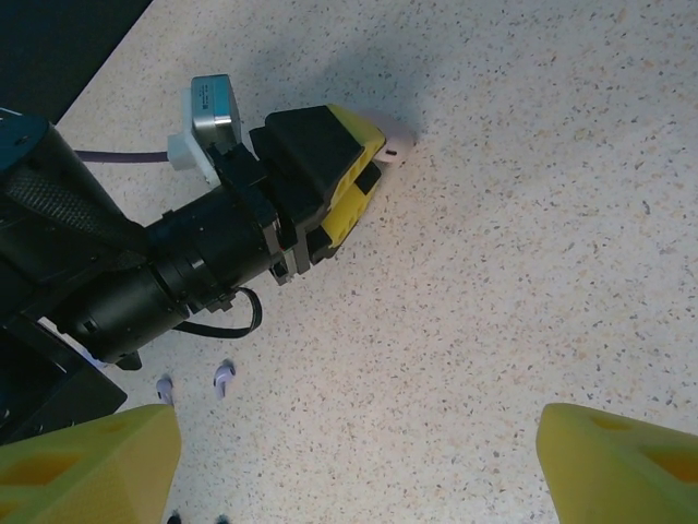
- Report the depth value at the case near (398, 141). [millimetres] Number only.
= 293
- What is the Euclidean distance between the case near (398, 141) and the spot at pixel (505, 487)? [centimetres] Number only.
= 23.3
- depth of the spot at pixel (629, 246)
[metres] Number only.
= 0.235
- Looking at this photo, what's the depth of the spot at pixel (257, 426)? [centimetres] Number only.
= 36.7
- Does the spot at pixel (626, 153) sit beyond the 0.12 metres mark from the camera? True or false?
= True
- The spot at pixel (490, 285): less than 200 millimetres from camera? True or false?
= False
